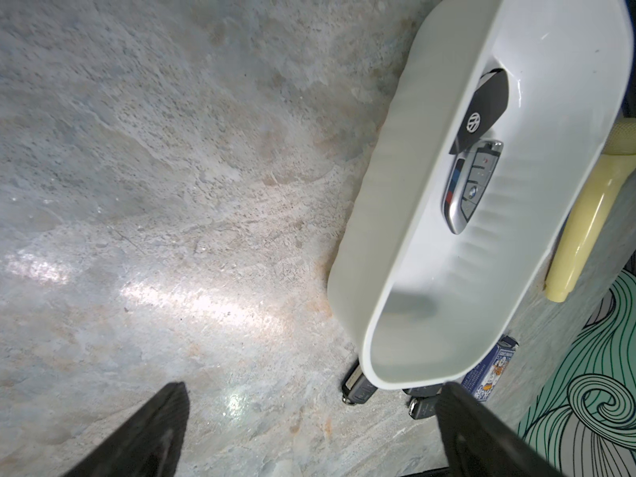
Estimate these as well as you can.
<question>Depth comparison between point (43, 209) and point (230, 411): which is farther?</question>
<answer>Point (230, 411).</answer>
<question>Depth comparison between point (426, 319) and point (600, 407): which is farther?</question>
<answer>Point (600, 407).</answer>
<question>Depth comparison between point (595, 70) and point (75, 273): which is farther?</question>
<answer>Point (595, 70).</answer>
<question>Can you tell how far point (494, 361) is from the camera?</question>
<answer>37.7 centimetres.</answer>
<question>Distance of point (426, 319) relative to point (595, 70)?</question>
<answer>21.2 centimetres.</answer>
<question>Determine the distance from point (43, 209) to point (230, 411).</question>
<answer>17.1 centimetres.</answer>
